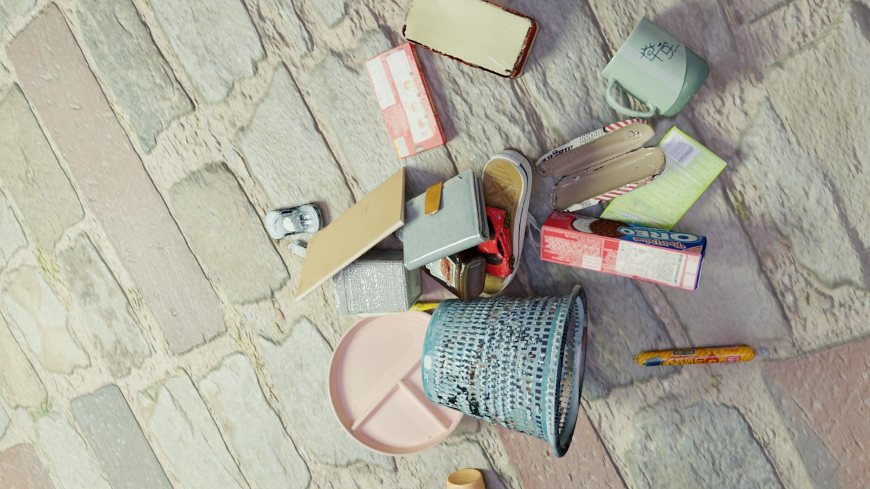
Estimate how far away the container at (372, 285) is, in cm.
95.9
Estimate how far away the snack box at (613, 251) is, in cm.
82.9
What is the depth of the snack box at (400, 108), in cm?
91.2
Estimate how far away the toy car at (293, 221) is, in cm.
101.3
